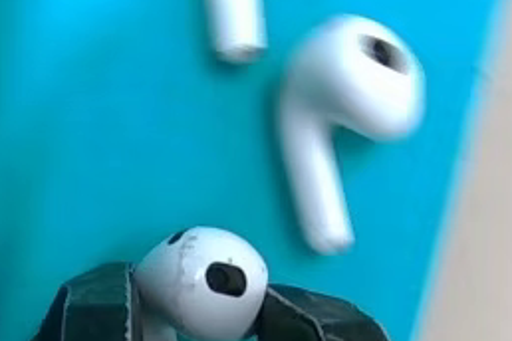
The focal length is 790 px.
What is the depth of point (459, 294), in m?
0.110
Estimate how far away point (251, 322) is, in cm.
9.4
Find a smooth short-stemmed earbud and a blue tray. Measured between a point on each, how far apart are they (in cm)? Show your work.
Smooth short-stemmed earbud: at (354, 78), depth ≈ 9.2 cm
Blue tray: at (88, 131), depth ≈ 9.7 cm
Difference across the image ≈ 3.2 cm
Depth difference = 9.7 - 9.2 = 0.5 cm
Total distance = sqrt(difference across the image^2 + depth difference^2) = sqrt(3.2^2 + 0.5^2) = 3.2 cm
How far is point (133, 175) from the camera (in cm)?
9.9
